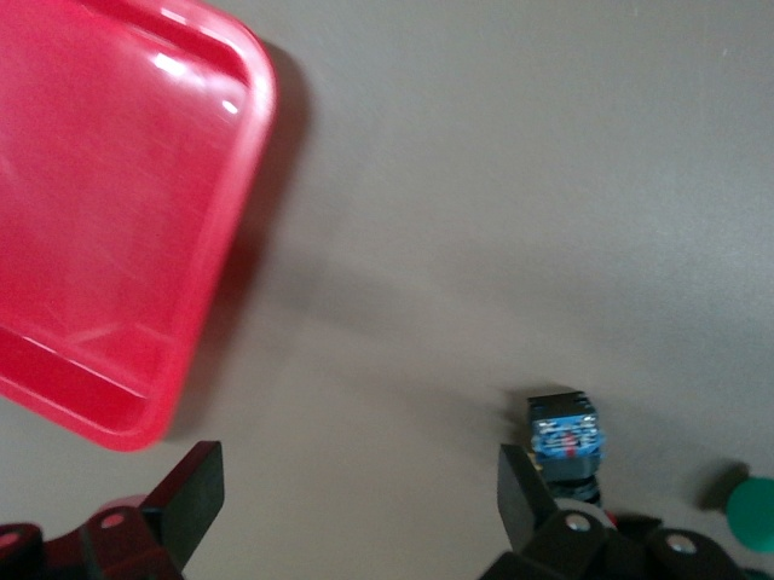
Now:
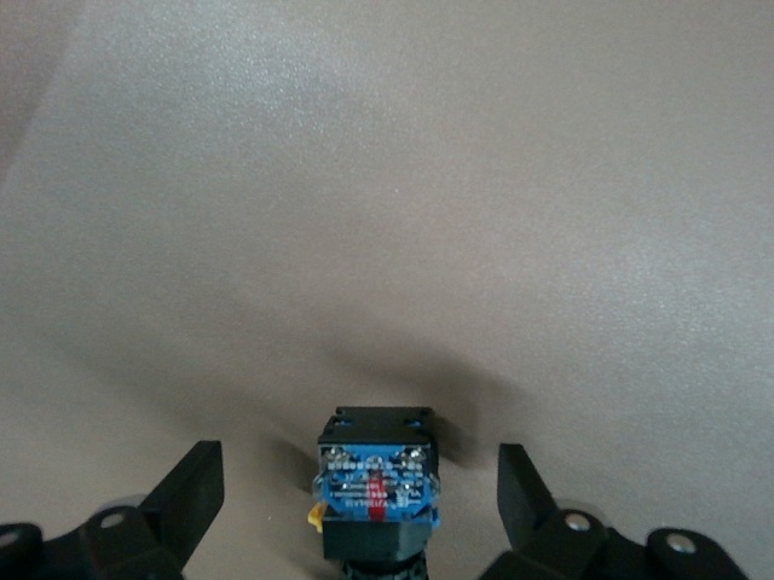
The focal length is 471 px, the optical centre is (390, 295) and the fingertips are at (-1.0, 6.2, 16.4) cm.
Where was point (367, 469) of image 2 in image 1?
[562, 430]
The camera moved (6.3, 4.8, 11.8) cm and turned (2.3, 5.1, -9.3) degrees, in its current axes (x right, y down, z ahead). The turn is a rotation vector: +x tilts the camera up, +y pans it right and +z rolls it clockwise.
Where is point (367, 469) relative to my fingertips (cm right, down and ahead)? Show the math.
Match in image 1: (562, 430)
Lens distortion: small
With the camera's turn undone = (562, 430) rotated by (-2.3, -5.1, 9.3) degrees = (493, 469)
Disparity in x = 493 - 367 = 126 px
Pixels from centre = 493 - 390 = 103 px
Depth = (focal length · move right - pixels from centre · move ahead) / disparity = (471 · 6.3 - 103 · 11.8) / 126 = (2967.3 - 1215.4) / 126 = 1751.9 / 126 = 13.9 cm
Right of the camera = (x - centre x) · depth / focal length = (367 - 390) · 13.9 / 471 = -0.7 cm
Down from the camera = (y - centre y) · depth / focal length = (469 - 295) · 13.9 / 471 = 5.1 cm
From the fingertips = (right, down, depth) - fingertips = (-0.7, 5.1, 13.9) - (-1.0, 6.2, 16.4) = (0.3, -1.1, -2.5) cm
Would the fingertips close on that exact spot? maybe
